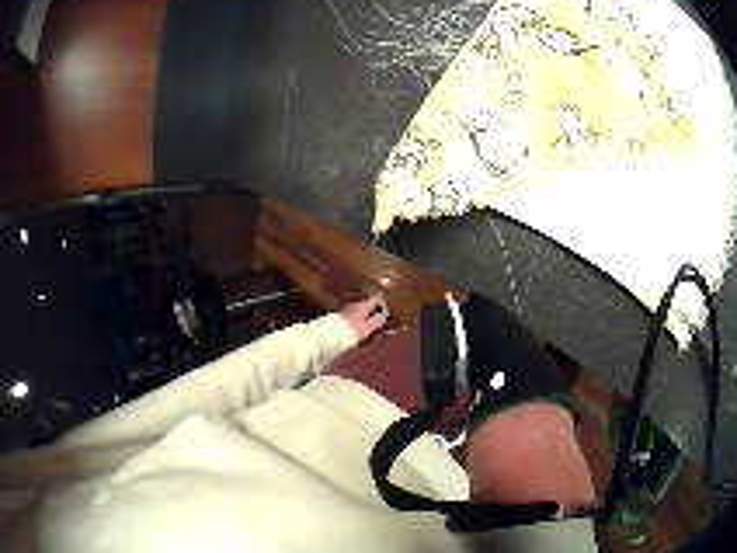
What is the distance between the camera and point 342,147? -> 36.5 centimetres.
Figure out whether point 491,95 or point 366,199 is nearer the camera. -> Point 491,95.
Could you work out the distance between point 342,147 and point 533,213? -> 26.6 centimetres.
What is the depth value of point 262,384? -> 38.1 centimetres.
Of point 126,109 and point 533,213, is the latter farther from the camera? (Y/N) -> N.
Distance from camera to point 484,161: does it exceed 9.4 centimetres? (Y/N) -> Y.
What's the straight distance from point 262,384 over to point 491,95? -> 46.9 centimetres.
